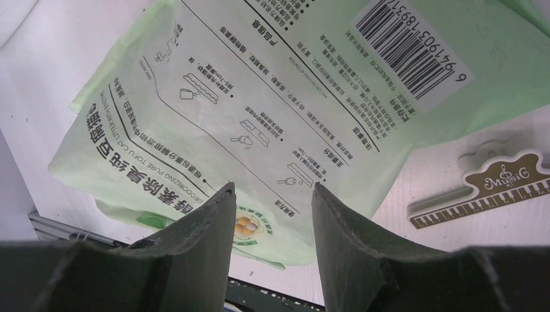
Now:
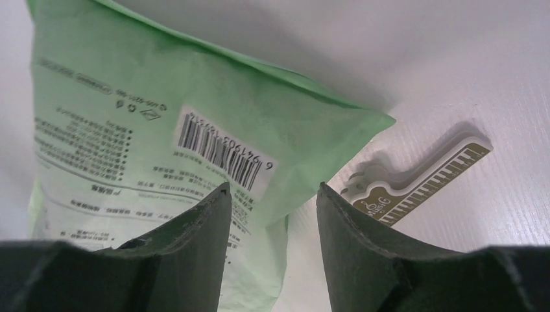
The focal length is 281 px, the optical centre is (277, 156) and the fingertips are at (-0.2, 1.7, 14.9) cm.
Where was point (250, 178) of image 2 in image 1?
[428, 86]
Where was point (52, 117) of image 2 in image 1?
out of view
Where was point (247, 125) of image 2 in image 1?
[461, 25]
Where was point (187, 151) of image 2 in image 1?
[358, 37]
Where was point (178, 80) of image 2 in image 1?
out of view
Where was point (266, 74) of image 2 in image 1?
out of view
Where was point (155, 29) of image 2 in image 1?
out of view
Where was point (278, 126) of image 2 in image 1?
[496, 39]
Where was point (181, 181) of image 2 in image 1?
[333, 67]
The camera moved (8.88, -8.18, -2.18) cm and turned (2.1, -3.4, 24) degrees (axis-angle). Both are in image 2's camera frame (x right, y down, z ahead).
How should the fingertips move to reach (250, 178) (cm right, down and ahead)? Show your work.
Same point in image 1: (428, 86)
Lens distortion: small
Corrected for the turn = (428, 86) rotated by (-2.1, 3.4, -24) degrees = (407, 35)
Parallax in x = 407 - 250 = 157 px
Pixels from centre = 407 - 277 = 130 px
Depth = (focal length · move right - pixels from centre · move ahead) / parallax = (281 · 8.88 - 130 · (-2.18)) / 157 = (2495.28 - (-283.4)) / 157 = 2778.68 / 157 = 17.7 cm
Right of the camera = (x - centre x) · depth / focal length = (250 - 277) · 17.7 / 281 = -1.7 cm
Down from the camera = (y - centre y) · depth / focal length = (178 - 156) · 17.7 / 281 = 1.4 cm
Offset = (right, down, depth) - fingertips = (-1.7, 1.4, 17.7) - (-0.2, 1.7, 14.9) = (-1.5, -0.3, 2.8) cm
Between the fingers? no
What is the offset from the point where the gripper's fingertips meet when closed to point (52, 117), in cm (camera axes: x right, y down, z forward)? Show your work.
Same point in image 1: out of view, so can't triangulate
Estimated depth ≈ 17.4 cm
Right of the camera ≈ -14.1 cm
Down from the camera ≈ -2.4 cm
Offset = (right, down, depth) - fingertips = (-14.1, -2.4, 17.4) - (-0.2, 1.7, 14.9) = (-13.9, -4.1, 2.5) cm
Between the fingers? no
